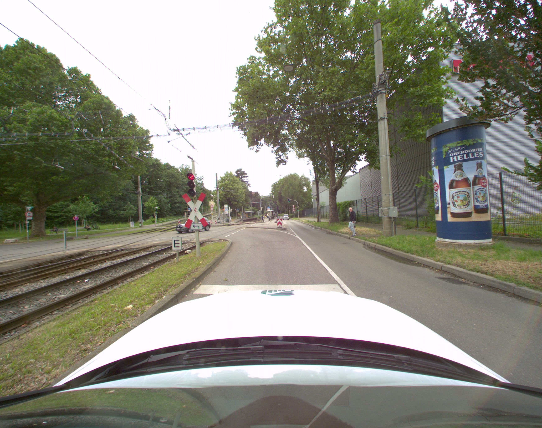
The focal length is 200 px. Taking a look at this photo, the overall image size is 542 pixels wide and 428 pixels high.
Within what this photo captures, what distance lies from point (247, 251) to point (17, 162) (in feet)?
96.5

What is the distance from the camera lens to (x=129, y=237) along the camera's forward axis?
20.7m

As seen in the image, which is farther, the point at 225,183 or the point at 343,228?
the point at 225,183

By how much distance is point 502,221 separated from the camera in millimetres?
8185

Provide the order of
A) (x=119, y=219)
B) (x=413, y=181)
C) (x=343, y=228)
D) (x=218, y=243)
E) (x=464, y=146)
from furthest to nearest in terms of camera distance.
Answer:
(x=119, y=219) > (x=413, y=181) > (x=343, y=228) > (x=218, y=243) > (x=464, y=146)

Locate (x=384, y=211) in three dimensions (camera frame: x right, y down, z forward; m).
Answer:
(5.70, -0.07, 10.50)

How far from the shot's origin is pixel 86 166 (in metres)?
25.4

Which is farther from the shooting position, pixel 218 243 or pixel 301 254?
pixel 218 243

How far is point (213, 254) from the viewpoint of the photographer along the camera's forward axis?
732cm

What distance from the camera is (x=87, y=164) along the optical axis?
23.6m

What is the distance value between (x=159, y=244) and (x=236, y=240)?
5.11 metres

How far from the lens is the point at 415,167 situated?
679 inches

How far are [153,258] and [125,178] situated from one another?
3089cm

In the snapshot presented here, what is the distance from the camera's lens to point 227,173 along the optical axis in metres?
60.1

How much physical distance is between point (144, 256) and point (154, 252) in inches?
30.6

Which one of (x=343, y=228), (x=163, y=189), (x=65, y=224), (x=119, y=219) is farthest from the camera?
(x=163, y=189)

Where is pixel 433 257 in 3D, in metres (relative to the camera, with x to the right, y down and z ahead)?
(4.74, 1.31, 6.06)

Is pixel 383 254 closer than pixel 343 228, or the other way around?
pixel 383 254

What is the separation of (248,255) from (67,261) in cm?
963

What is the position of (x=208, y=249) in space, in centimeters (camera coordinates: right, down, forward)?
(-273, 150, 838)

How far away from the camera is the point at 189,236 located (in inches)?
688

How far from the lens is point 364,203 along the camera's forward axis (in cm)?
2110

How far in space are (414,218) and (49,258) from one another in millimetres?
22417
